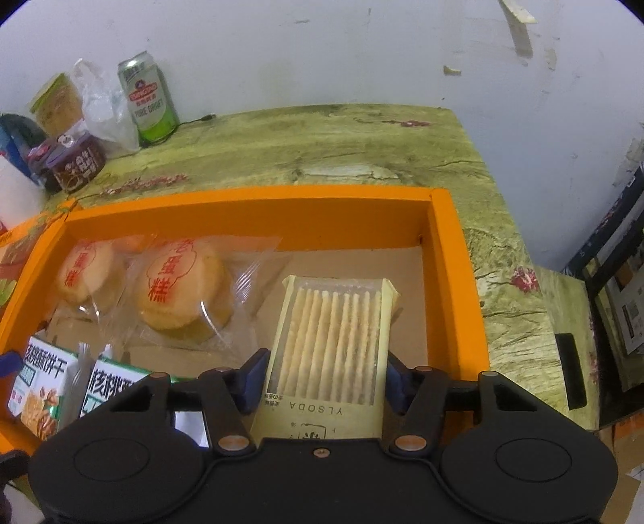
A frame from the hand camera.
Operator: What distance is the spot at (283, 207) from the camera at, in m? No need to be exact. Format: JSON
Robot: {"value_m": 0.20}
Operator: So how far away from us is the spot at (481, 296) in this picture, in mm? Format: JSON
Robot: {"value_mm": 199}
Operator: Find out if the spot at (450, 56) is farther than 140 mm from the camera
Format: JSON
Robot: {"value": true}
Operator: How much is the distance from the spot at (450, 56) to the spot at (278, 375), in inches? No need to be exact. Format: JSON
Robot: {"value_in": 18}
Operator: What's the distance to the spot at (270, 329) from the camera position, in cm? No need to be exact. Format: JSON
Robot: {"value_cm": 20}
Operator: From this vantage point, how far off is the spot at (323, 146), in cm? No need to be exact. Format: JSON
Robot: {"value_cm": 33}
